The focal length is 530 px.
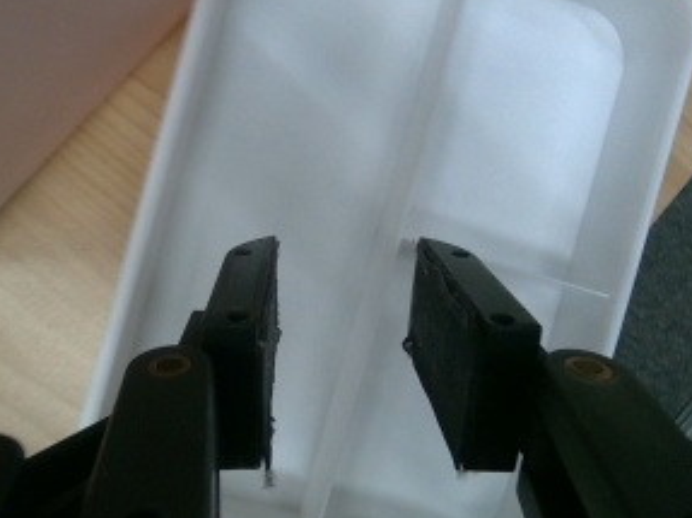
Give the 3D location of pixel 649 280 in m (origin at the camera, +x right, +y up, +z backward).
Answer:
(0.505, -0.036, -0.930)

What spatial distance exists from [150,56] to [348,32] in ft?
0.228

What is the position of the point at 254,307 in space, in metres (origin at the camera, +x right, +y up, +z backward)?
(-0.014, -0.007, -0.080)

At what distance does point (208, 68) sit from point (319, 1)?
4.6 centimetres

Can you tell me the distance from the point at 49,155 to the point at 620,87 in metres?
0.207

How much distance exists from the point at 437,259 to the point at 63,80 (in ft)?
0.368

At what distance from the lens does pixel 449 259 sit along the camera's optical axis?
0.320 feet

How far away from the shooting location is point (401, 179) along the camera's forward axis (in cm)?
19.2

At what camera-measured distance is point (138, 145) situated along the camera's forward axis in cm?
17.2

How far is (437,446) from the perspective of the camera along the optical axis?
19.9cm

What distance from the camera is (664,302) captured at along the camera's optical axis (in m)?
0.938

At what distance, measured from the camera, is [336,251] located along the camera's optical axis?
0.188 m

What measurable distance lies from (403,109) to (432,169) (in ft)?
0.079

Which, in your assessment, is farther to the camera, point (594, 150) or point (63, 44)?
point (594, 150)

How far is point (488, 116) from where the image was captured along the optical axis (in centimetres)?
19.8

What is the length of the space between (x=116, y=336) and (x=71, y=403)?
3.0cm

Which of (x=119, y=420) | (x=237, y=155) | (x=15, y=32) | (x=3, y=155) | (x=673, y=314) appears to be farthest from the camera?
(x=673, y=314)

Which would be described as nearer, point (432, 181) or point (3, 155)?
point (3, 155)

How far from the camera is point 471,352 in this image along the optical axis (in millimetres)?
79

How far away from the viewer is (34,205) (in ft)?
0.545

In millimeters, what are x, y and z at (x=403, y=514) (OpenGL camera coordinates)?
(21, -95, -197)

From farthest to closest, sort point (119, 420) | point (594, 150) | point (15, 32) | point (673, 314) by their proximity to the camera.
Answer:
point (673, 314) > point (594, 150) > point (15, 32) > point (119, 420)
